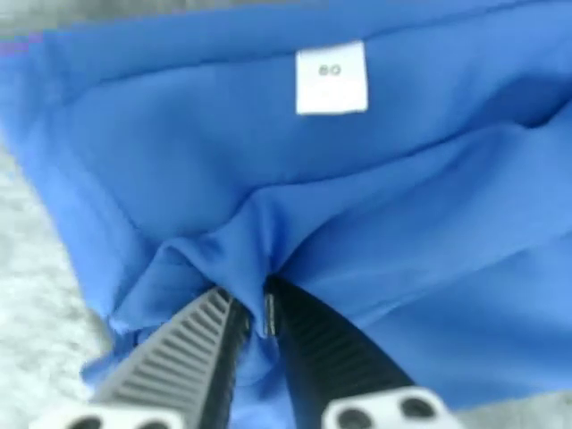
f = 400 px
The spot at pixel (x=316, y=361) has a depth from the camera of 0.09 metres.
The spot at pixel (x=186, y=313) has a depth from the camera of 0.10 metres.
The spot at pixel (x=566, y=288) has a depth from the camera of 0.13 metres.
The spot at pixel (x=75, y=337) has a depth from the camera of 0.14 metres.
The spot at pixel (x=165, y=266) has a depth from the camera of 0.12 metres.
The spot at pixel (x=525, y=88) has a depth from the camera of 0.10 metres.
